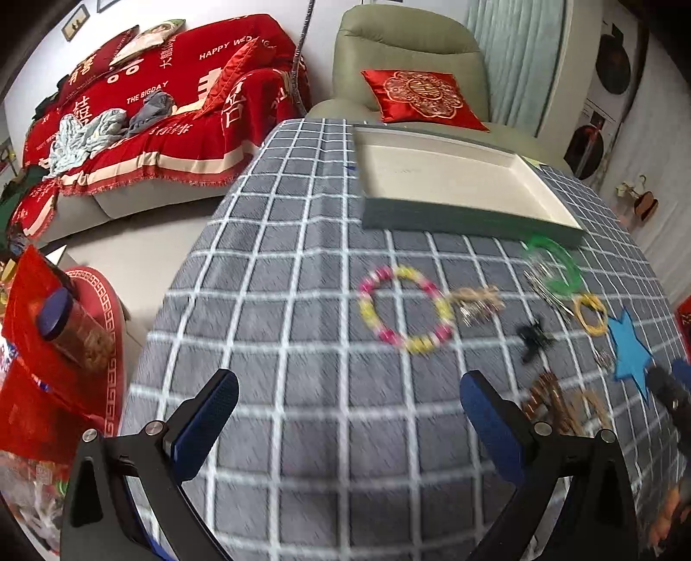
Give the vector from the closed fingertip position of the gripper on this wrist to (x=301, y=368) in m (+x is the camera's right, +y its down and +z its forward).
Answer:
(-0.029, 0.010, 0.028)

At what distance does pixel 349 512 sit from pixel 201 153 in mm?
1032

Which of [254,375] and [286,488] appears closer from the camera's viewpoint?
[286,488]

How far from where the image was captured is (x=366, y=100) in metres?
0.906

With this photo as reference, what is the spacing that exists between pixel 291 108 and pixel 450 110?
0.563m

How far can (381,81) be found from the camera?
0.789 m

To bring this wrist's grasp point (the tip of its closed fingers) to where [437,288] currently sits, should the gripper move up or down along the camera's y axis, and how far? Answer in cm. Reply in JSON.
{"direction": "up", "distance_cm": 4.0}

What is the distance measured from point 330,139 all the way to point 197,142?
682 mm

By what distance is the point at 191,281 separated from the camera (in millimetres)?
189

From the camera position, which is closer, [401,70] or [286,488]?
[286,488]

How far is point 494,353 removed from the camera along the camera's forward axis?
0.547ft

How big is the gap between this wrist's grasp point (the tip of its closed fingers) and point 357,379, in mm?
30

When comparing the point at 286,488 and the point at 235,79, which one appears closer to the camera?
the point at 286,488

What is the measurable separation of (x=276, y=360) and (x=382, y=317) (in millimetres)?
77

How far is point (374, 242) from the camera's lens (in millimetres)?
225

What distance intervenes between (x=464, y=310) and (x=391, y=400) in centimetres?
9.0

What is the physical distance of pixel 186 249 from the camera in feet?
3.167

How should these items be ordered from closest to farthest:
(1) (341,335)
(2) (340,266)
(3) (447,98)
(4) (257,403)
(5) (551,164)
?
(4) (257,403) < (1) (341,335) < (2) (340,266) < (5) (551,164) < (3) (447,98)

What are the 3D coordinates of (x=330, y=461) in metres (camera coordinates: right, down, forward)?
(-0.010, 0.091, 0.125)

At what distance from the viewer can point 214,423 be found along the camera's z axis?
8.0 cm

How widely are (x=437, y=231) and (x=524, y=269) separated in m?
0.097

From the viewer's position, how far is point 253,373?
0.154 metres

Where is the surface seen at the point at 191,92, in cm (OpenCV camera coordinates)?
(-83.0, -107.4, 91.1)

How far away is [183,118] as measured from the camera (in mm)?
762

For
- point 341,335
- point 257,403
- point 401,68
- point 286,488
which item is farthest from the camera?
point 401,68

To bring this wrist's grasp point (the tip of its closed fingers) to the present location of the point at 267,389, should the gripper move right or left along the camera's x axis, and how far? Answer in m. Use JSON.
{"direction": "left", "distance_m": 0.048}

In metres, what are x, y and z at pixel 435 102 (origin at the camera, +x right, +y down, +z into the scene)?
(0.314, -0.700, 0.745)
